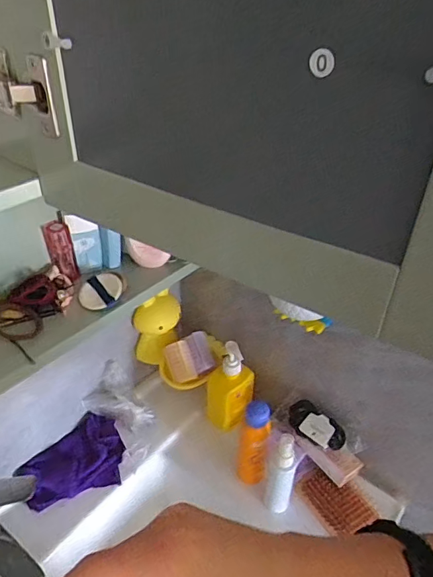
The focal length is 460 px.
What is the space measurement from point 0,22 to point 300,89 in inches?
11.56

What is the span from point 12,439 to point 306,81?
2.065 ft

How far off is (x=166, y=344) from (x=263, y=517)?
31.3cm

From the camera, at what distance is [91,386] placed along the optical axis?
0.771 meters

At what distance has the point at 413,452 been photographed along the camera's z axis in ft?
2.220

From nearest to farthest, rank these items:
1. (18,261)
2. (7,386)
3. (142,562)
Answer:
(142,562) → (7,386) → (18,261)

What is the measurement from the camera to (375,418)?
0.690 meters

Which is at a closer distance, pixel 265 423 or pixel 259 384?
pixel 265 423

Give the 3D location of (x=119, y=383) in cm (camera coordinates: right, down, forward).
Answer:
(-16.5, 16.2, 77.4)

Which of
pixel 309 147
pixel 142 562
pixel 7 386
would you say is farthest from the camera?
pixel 7 386

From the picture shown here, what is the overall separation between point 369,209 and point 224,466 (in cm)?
58.8

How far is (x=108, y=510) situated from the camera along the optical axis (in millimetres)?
699

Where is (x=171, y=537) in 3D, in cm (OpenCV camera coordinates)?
(-2.1, 11.9, 21.7)

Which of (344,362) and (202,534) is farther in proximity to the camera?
(344,362)

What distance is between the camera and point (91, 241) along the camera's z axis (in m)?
0.578

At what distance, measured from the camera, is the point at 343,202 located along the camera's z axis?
31.2 centimetres

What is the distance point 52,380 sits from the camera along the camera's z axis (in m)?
0.687

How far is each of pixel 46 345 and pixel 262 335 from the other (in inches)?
15.39

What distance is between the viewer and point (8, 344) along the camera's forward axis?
0.489 meters

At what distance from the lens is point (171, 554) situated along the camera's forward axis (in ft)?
0.702

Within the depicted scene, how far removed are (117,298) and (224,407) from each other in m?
0.326

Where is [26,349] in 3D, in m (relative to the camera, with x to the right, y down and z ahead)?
(-0.203, 0.066, 0.488)

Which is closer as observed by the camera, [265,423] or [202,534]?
[202,534]
